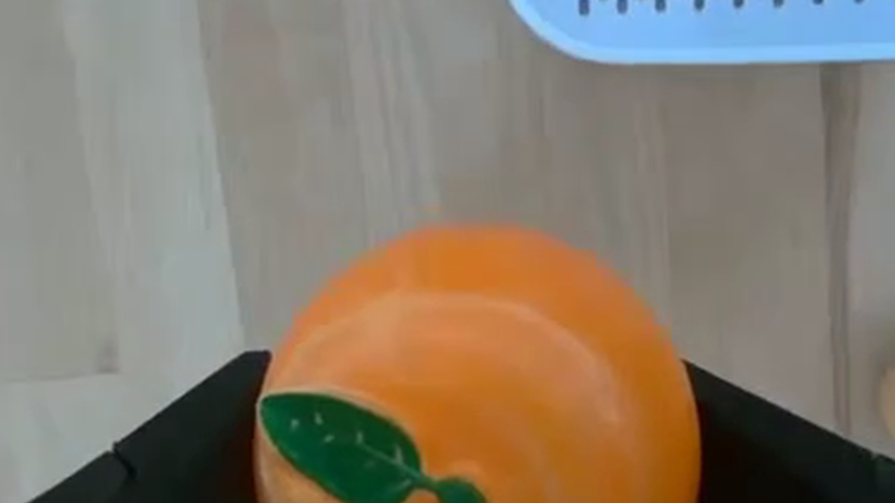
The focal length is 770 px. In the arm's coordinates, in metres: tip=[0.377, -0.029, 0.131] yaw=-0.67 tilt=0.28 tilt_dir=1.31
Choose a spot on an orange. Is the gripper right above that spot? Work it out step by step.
Orange: at (478, 440)
Spot straight below the gripper: (483, 399)
Error right in the picture ≈ 0.000 m
Error up in the picture ≈ 0.006 m, after correcting for the viewing angle (in raw pixels, the point is below the landing spot)
Picture right, in the arm's axes = (cos(yaw), sin(yaw)) = (cos(-0.67), sin(-0.67)) = (0.784, -0.621)
Picture up, in the arm's axes = (-sin(yaw), cos(yaw)) = (0.621, 0.784)
Move = error right * picture right + error up * picture up = 0.000 * (0.784, -0.621) + 0.006 * (0.621, 0.784) = (0.004, 0.005) m
New position = tip + move = (0.377, -0.029) + (0.004, 0.005) = (0.381, -0.024) m
Length of the move = sqrt(0.004^2 + 0.005^2) = 0.006 m
Lined up (within 0.02 m)? 0.006 < 0.02, so yes
